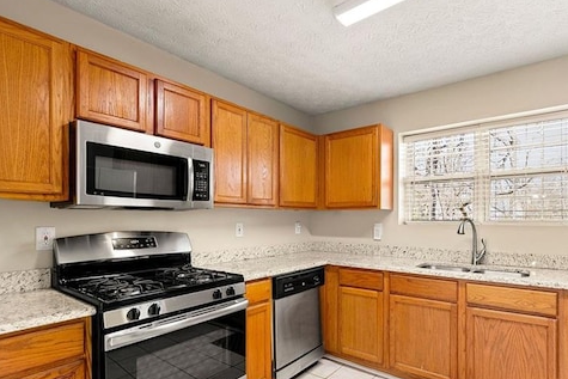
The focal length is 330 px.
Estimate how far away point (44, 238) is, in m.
1.891
